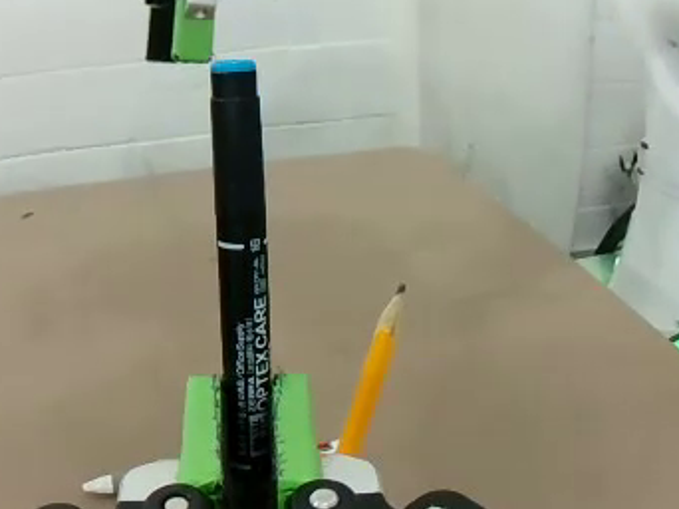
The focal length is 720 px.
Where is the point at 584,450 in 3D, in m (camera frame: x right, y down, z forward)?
(0.141, 0.110, 0.383)

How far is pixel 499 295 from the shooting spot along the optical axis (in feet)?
1.746

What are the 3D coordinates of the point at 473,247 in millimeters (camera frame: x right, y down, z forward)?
(113, -5, 598)

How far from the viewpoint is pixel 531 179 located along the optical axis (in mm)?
1959

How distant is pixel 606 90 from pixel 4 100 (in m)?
1.606

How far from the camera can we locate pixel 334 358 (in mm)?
459

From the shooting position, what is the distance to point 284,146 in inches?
69.88

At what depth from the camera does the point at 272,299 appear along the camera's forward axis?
52.1cm

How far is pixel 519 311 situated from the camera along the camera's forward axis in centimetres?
51.2

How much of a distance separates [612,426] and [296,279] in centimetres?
25.7

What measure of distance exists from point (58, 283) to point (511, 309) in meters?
0.344

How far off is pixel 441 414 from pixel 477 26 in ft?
4.899

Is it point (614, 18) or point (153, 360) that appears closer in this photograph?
point (153, 360)

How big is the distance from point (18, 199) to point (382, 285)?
0.389 m

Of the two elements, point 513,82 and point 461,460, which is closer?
point 461,460

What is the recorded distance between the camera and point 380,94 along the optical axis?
1785 millimetres

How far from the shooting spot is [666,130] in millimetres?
662

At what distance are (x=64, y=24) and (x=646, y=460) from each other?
59.98 inches

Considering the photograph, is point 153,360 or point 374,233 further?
point 374,233

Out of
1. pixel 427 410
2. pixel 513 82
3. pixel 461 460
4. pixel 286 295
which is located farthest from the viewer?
pixel 513 82

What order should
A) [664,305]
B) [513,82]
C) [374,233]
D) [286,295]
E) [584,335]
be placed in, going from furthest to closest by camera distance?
[513,82] > [664,305] > [374,233] > [286,295] > [584,335]

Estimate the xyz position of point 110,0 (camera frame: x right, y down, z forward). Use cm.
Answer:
(-51.2, -58.0, 151.3)

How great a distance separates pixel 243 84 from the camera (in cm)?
12.2
